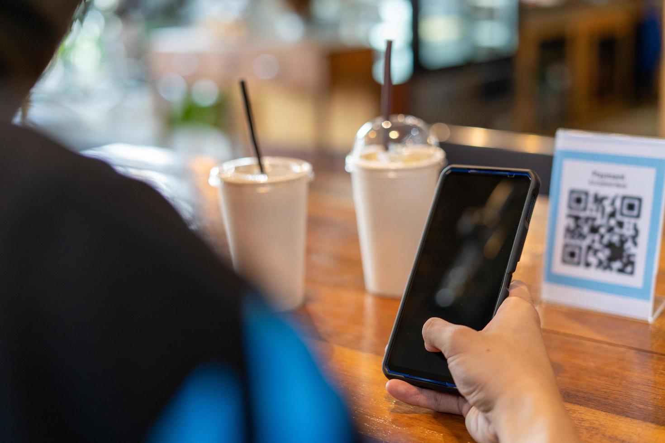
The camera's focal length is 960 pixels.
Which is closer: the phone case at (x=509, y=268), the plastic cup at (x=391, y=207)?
The phone case
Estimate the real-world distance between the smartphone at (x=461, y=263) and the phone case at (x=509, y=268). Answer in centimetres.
Approx. 4.6 cm
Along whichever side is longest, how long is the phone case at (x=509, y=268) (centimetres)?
Approx. 18.2 cm
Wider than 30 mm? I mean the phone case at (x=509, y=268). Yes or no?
Yes
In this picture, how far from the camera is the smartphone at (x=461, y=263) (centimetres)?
Approx. 74.9 cm
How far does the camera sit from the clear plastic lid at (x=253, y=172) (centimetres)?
Approx. 85.0 cm
